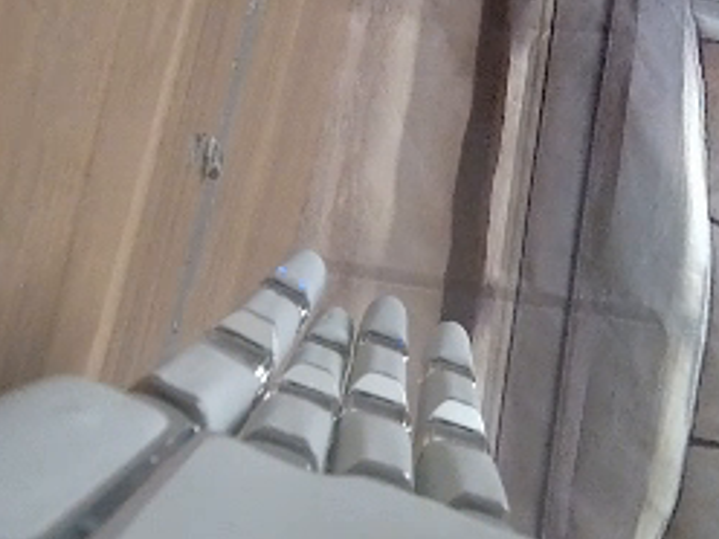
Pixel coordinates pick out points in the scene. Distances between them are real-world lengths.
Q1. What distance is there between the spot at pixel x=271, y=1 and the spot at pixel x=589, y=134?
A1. 0.325 m

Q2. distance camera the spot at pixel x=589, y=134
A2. 0.582 m

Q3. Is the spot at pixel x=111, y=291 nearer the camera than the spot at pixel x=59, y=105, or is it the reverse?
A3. the spot at pixel x=59, y=105

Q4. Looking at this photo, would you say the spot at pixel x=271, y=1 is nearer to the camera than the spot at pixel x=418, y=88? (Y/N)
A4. Y

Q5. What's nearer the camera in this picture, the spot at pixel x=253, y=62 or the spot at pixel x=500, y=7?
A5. the spot at pixel x=253, y=62

